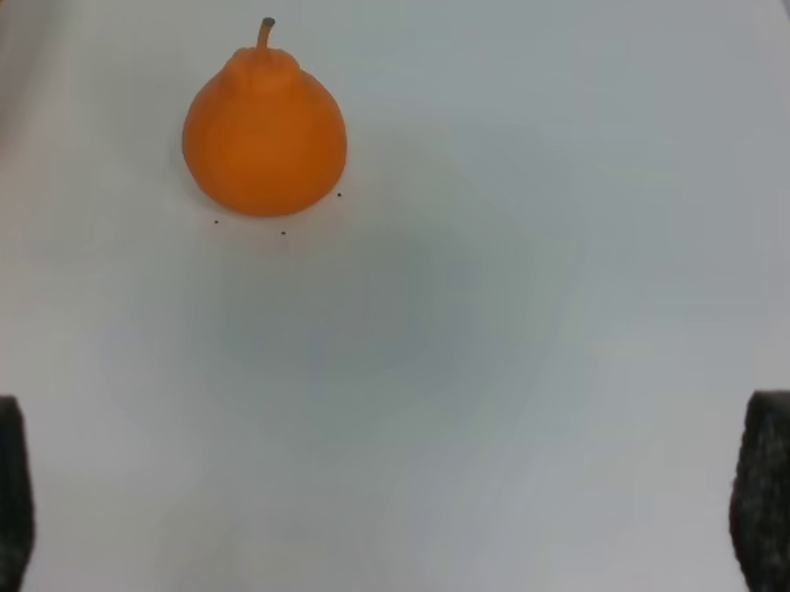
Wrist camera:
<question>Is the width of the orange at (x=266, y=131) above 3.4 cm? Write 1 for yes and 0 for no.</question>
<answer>1</answer>
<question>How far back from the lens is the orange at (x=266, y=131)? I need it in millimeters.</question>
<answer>around 459 mm</answer>
